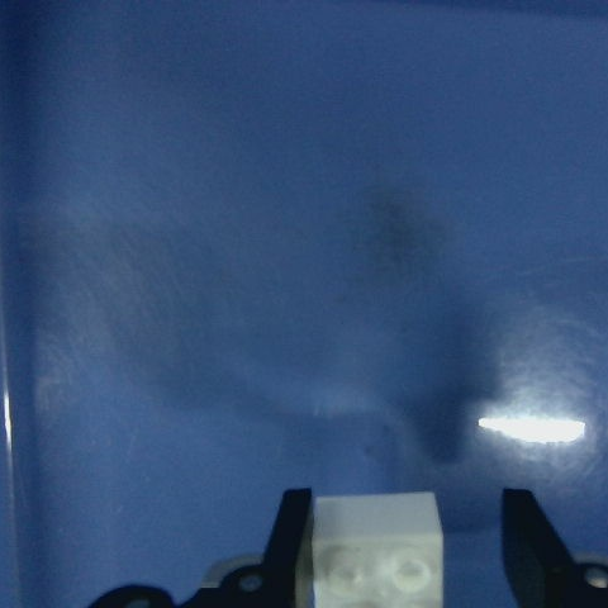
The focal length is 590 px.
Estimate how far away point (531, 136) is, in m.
0.162
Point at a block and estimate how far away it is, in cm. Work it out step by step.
Pixel: (379, 541)
Endpoints: (313, 550), (442, 550)
Apparent span = 442 - 313 = 129 px
Physical span ≈ 3.0 cm
Depth = focal length * physical span / apparent span = 590 * 3.0 / 129 = 13.7 cm
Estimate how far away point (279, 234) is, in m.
0.166
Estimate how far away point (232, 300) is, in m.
0.169
